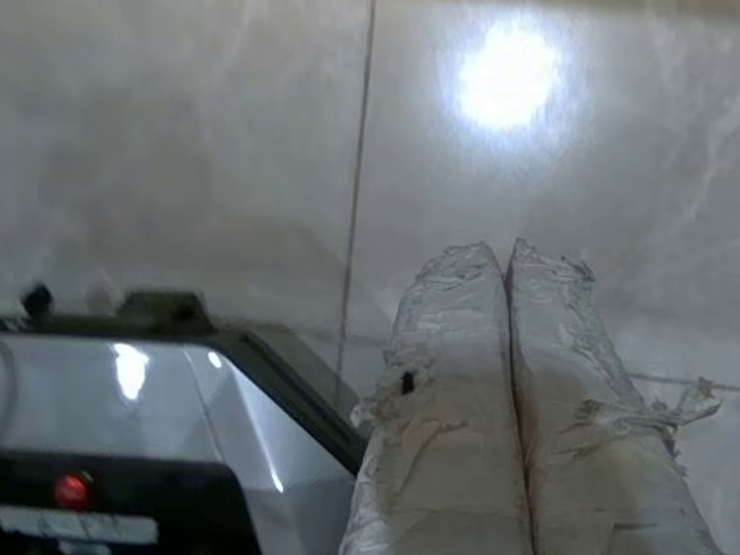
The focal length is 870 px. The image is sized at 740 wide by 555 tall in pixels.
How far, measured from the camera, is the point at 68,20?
86.3cm

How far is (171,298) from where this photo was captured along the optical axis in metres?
0.828

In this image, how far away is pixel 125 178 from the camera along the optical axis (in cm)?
87.4

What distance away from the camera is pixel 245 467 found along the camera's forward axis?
647 millimetres

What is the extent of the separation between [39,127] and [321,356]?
0.354 meters

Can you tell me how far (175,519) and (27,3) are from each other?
20.38 inches

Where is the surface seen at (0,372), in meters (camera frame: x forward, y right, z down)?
(0.667, -0.275, 0.072)

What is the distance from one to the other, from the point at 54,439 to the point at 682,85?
23.74 inches

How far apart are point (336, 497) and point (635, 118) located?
429 mm

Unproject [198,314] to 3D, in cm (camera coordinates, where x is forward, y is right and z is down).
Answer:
(82.8, -16.0, 3.6)

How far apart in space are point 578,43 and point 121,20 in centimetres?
42.8

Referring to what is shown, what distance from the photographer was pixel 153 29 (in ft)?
2.789

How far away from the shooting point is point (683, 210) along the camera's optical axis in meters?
0.790

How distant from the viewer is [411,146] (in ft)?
2.700

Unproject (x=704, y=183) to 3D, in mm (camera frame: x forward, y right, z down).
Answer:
(784, 305, -86)

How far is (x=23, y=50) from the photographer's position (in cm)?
87.4

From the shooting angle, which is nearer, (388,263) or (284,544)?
(284,544)

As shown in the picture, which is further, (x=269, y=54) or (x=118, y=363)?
(x=269, y=54)

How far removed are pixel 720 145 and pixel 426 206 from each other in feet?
0.894

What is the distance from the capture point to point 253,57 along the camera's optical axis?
0.838 m

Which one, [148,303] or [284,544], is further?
[148,303]
